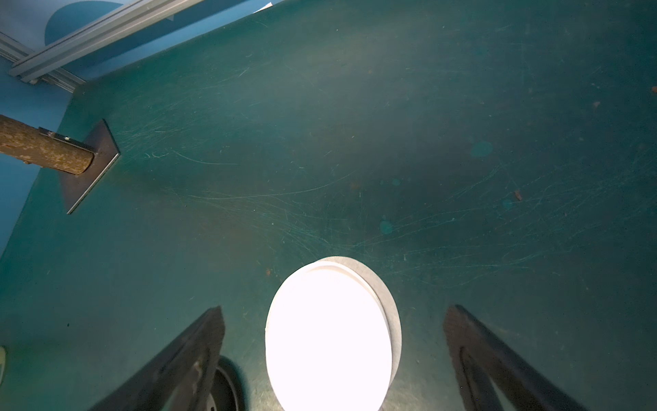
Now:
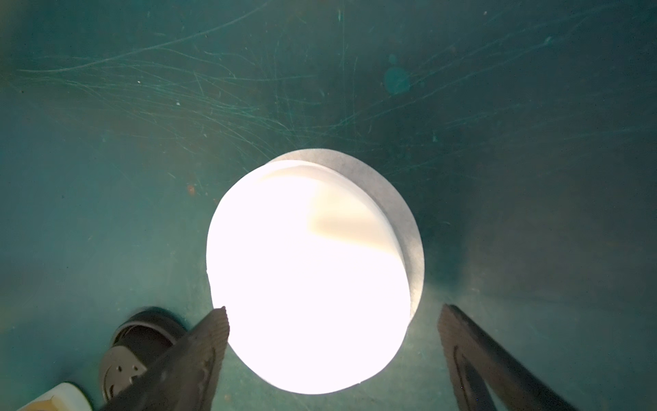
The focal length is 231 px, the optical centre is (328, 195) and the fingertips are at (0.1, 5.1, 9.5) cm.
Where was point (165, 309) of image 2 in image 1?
[228, 358]
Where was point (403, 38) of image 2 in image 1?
[389, 209]
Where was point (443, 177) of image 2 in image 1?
[410, 281]
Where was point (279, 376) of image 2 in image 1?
out of view
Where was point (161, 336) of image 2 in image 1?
[226, 381]
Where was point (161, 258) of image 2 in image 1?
[236, 317]
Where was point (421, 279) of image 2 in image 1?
[399, 346]
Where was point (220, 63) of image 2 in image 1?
[299, 207]
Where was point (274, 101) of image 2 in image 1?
[324, 229]
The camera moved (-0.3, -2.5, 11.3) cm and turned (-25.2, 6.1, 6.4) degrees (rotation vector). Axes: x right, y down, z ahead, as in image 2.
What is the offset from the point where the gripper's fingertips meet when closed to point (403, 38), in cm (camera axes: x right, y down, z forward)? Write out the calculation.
Match in image 1: (389, 209)
Lens distortion: small, but non-square pixels can throw off triangulation
Depth ≈ 11.3 cm
Right of the camera ≈ 3.7 cm
Down from the camera ≈ -7.1 cm
Offset = (right, down, depth) - fingertips = (3.7, -7.1, 11.3) - (0.1, 5.1, 9.5) = (3.6, -12.2, 1.8) cm
Between the fingers? no
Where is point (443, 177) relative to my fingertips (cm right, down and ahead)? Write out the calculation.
Match in image 1: (410, 281)
Lens distortion: small
Corrected for the turn = (410, 281) rotated by (25.2, -6.1, -6.4) degrees = (382, 167)
Disparity in x = 382 - 443 = -61 px
Pixels from centre = 382 - 328 = 54 px
Depth = (focal length * move right - pixels from centre * move ahead) / disparity = (231 * (-0.3) - 54 * 11.3) / (-61) = (-69.3 - 610.2) / (-61) = -679.5 / (-61) = 11.1 cm
Right of the camera = (x - centre x) * depth / focal length = (443 - 328) * 11.1 / 231 = 5.5 cm
Down from the camera = (y - centre y) * depth / focal length = (177 - 195) * 11.1 / 231 = -0.9 cm
Offset = (right, down, depth) - fingertips = (5.5, -0.9, 11.1) - (0.1, 5.1, 9.5) = (5.4, -6.0, 1.6) cm
Between the fingers? no
